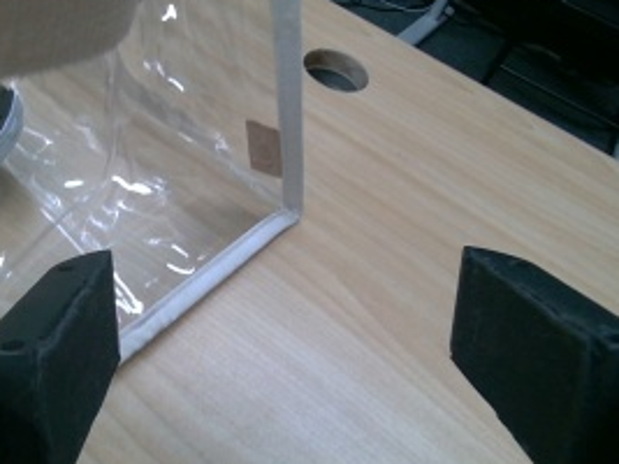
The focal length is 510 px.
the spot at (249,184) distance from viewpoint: 27.0 cm
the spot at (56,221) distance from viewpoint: 22.5 cm
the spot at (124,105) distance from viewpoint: 28.2 cm
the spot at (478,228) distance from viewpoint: 31.4 cm
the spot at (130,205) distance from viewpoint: 24.3 cm
